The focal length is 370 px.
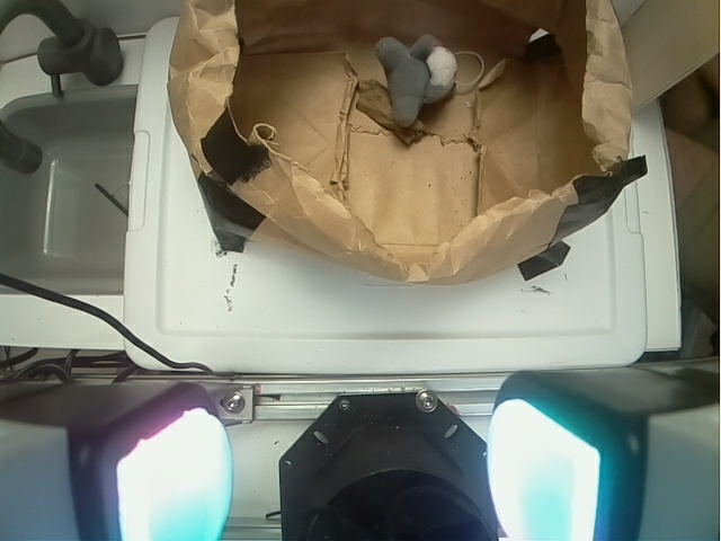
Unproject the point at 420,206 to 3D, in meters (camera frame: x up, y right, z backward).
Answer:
(0.052, 0.059, -0.281)

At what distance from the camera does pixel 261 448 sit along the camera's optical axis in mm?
266

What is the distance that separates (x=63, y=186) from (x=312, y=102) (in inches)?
8.72

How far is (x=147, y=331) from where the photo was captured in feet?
0.888

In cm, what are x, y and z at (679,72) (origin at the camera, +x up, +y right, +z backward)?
(14.7, 24.3, -23.4)

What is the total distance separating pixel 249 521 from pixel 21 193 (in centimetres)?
32.6

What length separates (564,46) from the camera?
0.714 ft

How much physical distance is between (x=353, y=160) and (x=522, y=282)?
0.158 metres

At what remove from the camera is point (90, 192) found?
11.70 inches

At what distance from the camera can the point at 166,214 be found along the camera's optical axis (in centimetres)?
27.7

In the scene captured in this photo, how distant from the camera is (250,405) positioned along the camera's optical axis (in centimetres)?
26.1

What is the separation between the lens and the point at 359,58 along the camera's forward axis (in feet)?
0.939

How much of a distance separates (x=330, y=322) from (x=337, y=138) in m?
0.140

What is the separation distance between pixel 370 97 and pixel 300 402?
23.4cm

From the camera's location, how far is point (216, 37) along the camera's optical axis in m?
0.182

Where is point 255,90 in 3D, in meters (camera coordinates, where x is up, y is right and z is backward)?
(0.144, -0.068, -0.284)

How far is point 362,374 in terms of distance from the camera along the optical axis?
271 millimetres

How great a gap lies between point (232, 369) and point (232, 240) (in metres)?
0.093
